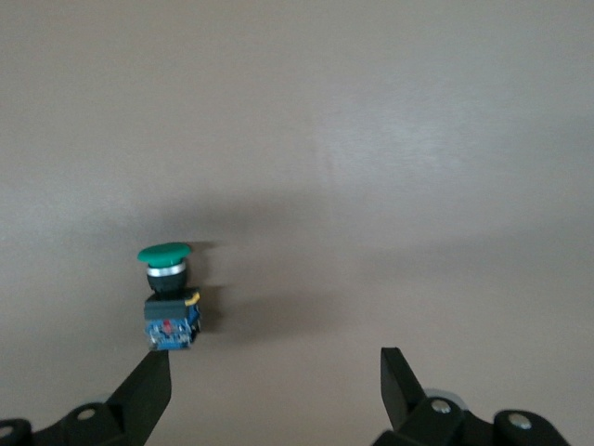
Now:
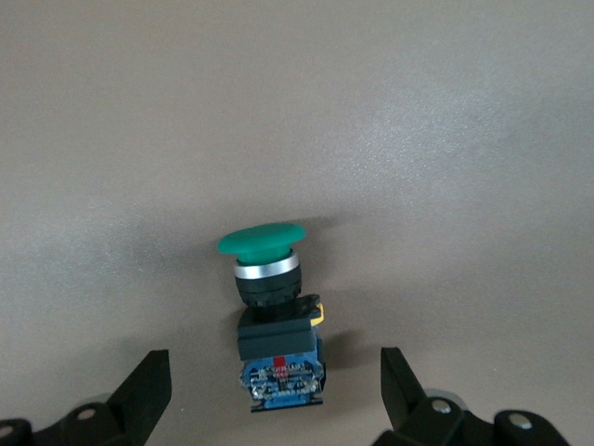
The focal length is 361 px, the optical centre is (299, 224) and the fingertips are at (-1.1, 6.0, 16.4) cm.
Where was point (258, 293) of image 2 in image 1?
[157, 284]
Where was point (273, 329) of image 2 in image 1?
[165, 304]
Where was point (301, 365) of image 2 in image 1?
[178, 326]
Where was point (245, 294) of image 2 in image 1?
[151, 283]
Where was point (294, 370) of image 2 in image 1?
[174, 328]
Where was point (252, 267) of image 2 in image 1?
[156, 269]
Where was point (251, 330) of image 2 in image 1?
[152, 304]
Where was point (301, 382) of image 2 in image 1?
[178, 336]
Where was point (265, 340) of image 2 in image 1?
[159, 310]
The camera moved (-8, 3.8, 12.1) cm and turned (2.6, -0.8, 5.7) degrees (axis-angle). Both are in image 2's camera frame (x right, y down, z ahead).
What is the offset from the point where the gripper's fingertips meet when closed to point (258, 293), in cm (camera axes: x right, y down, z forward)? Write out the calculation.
In image 1: (157, 284)
Lens distortion: small
Without the rotation = (157, 284) rotated by (-2.6, 0.8, -5.7) degrees = (169, 314)
Shift in x = 169 - 258 = -89 px
Pixels from centre = 169 - 299 = -130 px
Depth = (focal length × move right - pixels from centre × move ahead) / shift = (361 × (-8) - (-130) × 12.1) / (-89) = (-2888 - (-1573)) / (-89) = -1315 / (-89) = 14.8 cm
Right of the camera = (x - centre x) × depth / focal length = (258 - 299) × 14.8 / 361 = -1.7 cm
Down from the camera = (y - centre y) × depth / focal length = (293 - 224) × 14.8 / 361 = 2.8 cm
From the fingertips = (right, down, depth) - fingertips = (-1.7, 2.8, 14.8) - (-1.1, 6.0, 16.4) = (-0.6, -3.2, -1.6) cm
Would the fingertips close on that exact spot? no
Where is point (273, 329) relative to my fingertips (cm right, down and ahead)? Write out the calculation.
In image 1: (165, 304)
Lens distortion: small
Without the rotation = (165, 304) rotated by (-2.6, 0.8, -5.7) degrees = (179, 334)
Shift in x = 179 - 273 = -94 px
Pixels from centre = 179 - 299 = -120 px
Depth = (focal length × move right - pixels from centre × move ahead) / shift = (361 × (-8) - (-120) × 12.1) / (-94) = (-2888 - (-1452)) / (-94) = -1436 / (-94) = 15.3 cm
Right of the camera = (x - centre x) × depth / focal length = (273 - 299) × 15.3 / 361 = -1.1 cm
Down from the camera = (y - centre y) × depth / focal length = (329 - 224) × 15.3 / 361 = 4.5 cm
From the fingertips = (right, down, depth) - fingertips = (-1.1, 4.5, 15.3) - (-1.1, 6.0, 16.4) = (0.0, -1.5, -1.1) cm
Would the fingertips close on that exact spot? maybe
